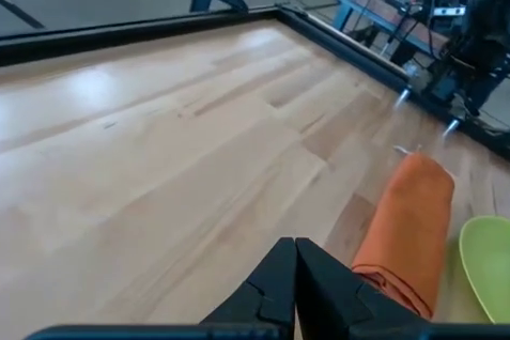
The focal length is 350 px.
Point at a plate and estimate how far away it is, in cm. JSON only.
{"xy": [503, 247], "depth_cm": 40.7}
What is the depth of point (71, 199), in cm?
24.1
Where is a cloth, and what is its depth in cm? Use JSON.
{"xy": [398, 262], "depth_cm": 28.1}
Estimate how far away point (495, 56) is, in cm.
58.0
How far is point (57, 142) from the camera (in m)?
0.272
